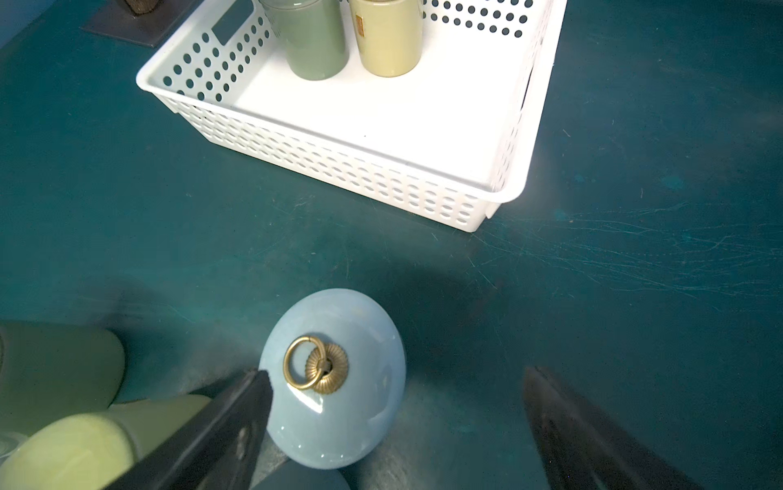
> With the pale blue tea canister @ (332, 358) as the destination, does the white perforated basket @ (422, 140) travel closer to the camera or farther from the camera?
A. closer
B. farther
A.
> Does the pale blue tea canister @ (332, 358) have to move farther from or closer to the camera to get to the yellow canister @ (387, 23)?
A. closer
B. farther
B.
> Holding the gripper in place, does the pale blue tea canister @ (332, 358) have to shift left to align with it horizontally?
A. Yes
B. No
B.
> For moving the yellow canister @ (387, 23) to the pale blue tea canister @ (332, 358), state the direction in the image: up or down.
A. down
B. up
A.
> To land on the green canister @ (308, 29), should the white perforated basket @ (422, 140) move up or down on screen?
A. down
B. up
B.
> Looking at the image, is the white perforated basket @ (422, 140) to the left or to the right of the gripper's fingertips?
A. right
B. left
A.
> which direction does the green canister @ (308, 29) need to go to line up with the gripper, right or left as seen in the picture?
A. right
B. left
A.
